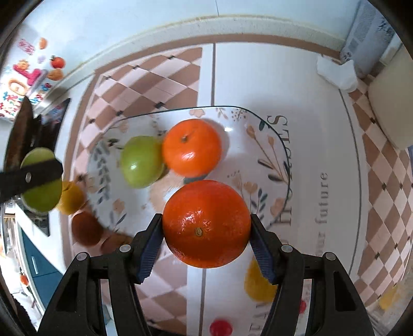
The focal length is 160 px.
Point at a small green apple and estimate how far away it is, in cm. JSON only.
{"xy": [142, 161], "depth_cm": 15.5}
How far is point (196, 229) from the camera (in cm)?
8.6
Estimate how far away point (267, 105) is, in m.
0.192
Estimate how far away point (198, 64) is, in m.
0.224
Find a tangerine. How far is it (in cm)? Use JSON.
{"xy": [192, 147], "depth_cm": 14.3}
